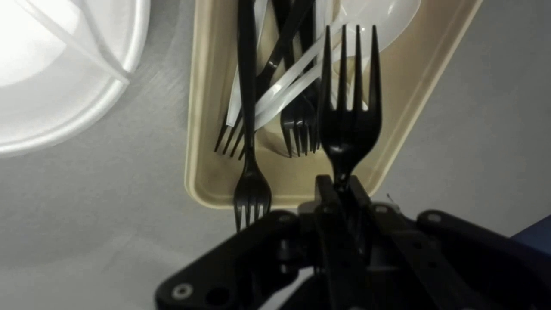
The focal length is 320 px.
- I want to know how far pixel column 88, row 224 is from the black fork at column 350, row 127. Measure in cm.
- about 24.7cm
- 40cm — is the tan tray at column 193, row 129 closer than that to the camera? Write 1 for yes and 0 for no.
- 1
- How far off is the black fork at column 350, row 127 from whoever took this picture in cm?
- about 15.6cm
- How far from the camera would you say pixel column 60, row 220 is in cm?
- about 26.8cm
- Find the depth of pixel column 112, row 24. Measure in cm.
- about 16.5cm
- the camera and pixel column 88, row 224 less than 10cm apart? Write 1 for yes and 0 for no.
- 0
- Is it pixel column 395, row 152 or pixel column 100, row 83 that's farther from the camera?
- pixel column 395, row 152
